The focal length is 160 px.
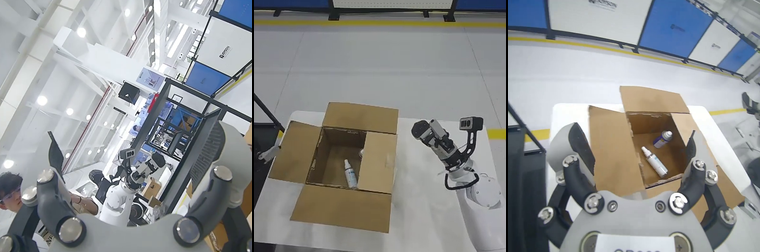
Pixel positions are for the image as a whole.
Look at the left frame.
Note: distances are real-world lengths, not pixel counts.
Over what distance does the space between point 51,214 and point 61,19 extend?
11.867ft

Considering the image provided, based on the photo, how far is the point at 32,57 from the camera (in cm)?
292.4

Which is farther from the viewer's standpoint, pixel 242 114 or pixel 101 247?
pixel 242 114

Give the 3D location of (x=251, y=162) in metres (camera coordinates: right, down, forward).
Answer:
(0.062, 0.018, 0.073)

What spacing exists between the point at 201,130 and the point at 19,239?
1.131 metres

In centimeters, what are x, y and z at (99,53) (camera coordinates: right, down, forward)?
(-62.5, -157.8, 349.2)

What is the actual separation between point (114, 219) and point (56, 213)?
0.605 m

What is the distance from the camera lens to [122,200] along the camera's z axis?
0.602 meters

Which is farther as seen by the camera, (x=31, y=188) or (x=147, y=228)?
(x=31, y=188)

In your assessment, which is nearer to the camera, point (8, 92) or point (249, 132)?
point (249, 132)

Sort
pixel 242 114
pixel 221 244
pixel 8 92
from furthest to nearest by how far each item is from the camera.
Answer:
pixel 8 92 > pixel 242 114 > pixel 221 244

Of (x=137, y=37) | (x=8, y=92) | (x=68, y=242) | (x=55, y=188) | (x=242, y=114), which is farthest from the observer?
(x=137, y=37)

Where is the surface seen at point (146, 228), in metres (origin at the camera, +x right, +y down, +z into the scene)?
(0.007, 0.039, 0.061)

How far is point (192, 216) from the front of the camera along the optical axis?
2.38 inches

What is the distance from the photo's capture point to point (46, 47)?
2.880m

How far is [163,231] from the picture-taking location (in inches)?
2.31

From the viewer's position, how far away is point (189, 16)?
4570 millimetres

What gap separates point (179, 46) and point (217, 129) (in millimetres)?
6357

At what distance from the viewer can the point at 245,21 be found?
2.037m

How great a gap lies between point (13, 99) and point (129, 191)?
3226mm

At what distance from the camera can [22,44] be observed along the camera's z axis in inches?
112.39

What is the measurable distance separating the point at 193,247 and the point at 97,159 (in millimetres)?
6384

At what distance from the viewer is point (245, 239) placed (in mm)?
65
